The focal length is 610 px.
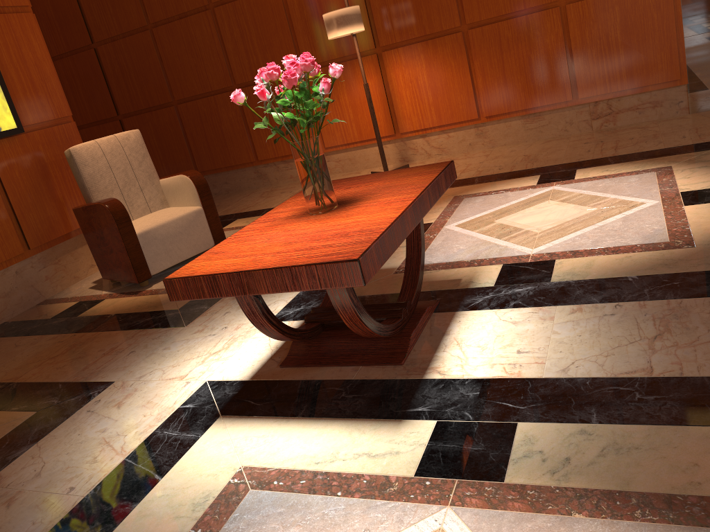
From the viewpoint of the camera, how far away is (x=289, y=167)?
6.42m

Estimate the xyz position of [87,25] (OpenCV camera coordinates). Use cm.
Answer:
(-293, -236, 671)

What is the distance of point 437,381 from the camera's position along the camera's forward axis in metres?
2.03

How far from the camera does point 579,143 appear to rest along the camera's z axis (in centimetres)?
487

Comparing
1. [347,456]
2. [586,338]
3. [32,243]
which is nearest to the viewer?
[347,456]

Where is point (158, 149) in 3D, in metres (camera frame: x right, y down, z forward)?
(-2.21, -1.04, 6.91)

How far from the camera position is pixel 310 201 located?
2.35 m

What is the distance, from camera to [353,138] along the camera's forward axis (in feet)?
19.6

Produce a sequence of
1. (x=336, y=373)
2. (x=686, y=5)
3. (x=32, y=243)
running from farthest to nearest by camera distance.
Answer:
1. (x=686, y=5)
2. (x=32, y=243)
3. (x=336, y=373)

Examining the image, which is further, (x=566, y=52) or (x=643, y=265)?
(x=566, y=52)

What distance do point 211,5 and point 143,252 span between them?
3.18m

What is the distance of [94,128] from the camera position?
23.4 ft

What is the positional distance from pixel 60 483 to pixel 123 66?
18.4 feet

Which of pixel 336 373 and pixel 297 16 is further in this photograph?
pixel 297 16

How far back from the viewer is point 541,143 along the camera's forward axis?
17.1 ft

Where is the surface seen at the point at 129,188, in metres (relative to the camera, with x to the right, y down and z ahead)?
(-1.59, -0.38, 4.32)

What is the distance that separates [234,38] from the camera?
6.07 m

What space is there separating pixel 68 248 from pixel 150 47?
2849 millimetres

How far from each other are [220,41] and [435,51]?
7.26 feet

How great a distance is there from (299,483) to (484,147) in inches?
172

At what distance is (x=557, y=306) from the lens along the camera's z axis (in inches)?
91.8

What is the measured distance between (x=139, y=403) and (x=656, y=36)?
4514 millimetres

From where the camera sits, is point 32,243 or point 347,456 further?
point 32,243
